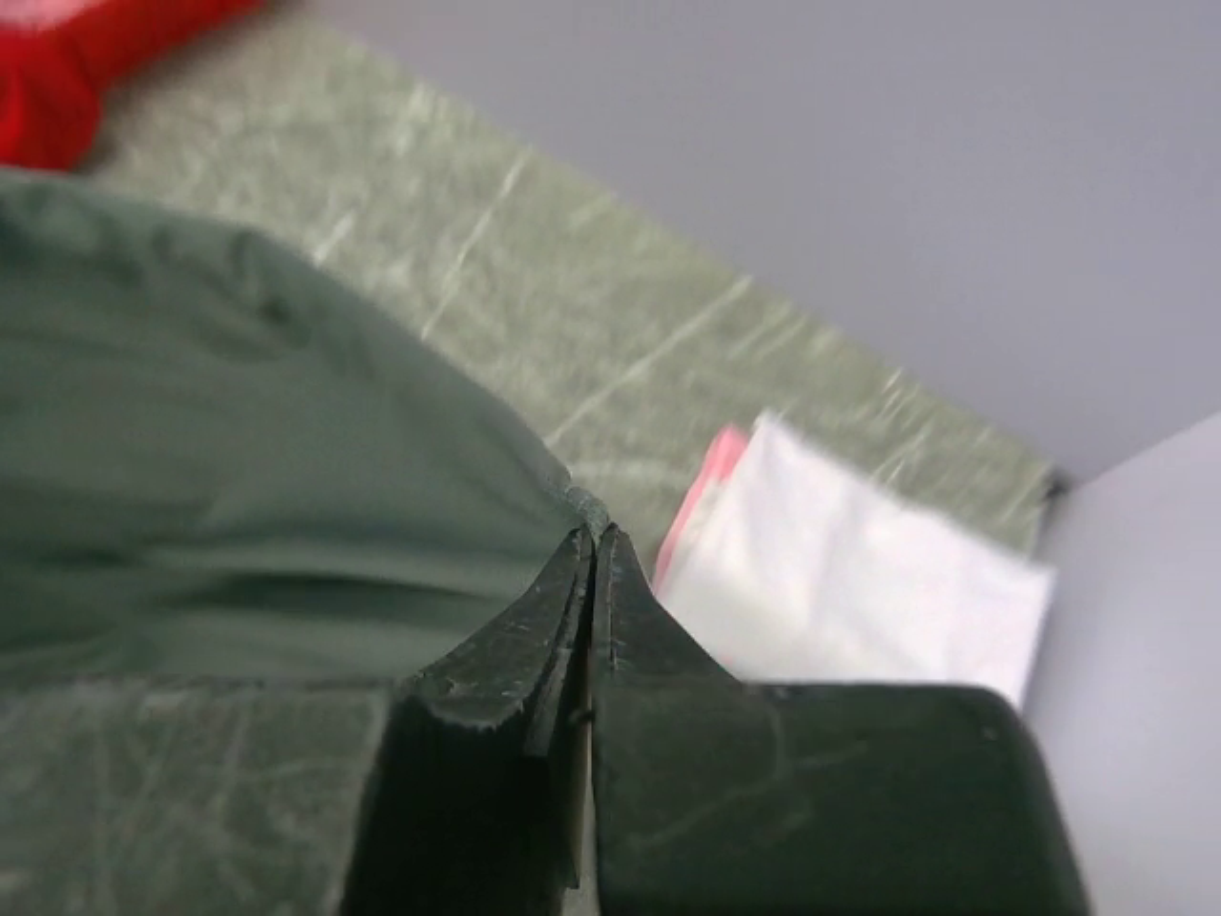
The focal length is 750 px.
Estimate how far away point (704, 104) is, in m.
0.60
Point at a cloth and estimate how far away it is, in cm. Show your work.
Position in the image: (811, 577)
Edges: (707, 519), (1021, 693)
Span in the image = √((1021 - 707)² + (693 - 519)²) = 359 px
Real span ≈ 26.3 cm
Depth = focal length × real span / span in the image = 750 × 26.3 / 359 = 54.9 cm
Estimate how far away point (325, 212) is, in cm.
62.8
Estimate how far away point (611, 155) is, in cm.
68.3
